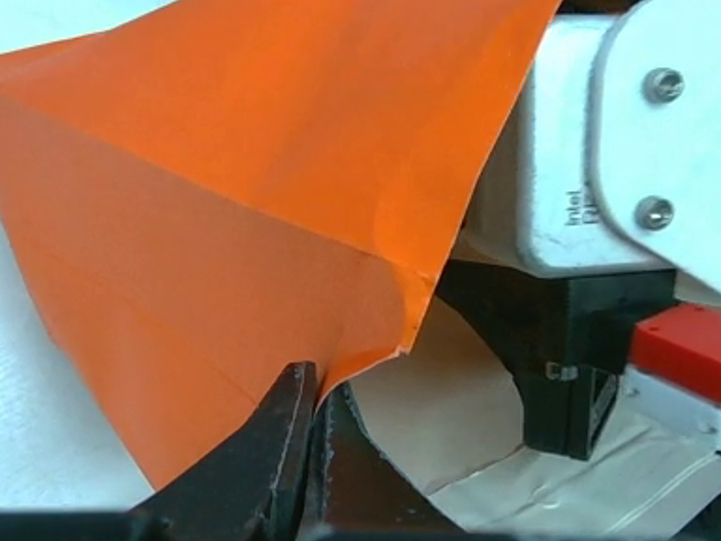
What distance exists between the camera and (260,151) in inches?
5.70

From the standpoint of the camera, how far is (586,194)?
117 mm

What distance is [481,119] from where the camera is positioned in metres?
0.12

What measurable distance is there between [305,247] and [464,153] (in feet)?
0.11

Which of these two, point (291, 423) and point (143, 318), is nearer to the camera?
point (291, 423)

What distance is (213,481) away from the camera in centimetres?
8.7

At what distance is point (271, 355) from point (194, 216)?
0.110 feet

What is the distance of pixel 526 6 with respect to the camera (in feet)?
0.40

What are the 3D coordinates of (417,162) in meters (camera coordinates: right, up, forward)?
(0.009, 0.017, 0.121)

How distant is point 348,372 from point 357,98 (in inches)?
1.96

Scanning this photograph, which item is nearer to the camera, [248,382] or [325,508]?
[325,508]

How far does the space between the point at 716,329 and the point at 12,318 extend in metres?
0.31

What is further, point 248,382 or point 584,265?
point 248,382

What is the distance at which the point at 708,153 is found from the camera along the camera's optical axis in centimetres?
11.8

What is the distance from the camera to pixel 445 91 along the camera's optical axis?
12.3cm

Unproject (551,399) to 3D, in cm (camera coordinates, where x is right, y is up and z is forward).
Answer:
(4.8, -3.2, 18.4)

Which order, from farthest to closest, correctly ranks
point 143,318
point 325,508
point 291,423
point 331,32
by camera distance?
point 143,318
point 331,32
point 291,423
point 325,508

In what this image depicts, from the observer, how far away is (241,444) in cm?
10.0

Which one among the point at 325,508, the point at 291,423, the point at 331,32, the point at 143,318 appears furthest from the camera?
the point at 143,318

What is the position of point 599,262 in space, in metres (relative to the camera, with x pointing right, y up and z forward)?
(0.038, 0.001, 0.119)

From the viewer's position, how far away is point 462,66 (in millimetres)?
123

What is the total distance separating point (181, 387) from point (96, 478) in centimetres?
18.6

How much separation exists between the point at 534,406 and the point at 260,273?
8.5 centimetres
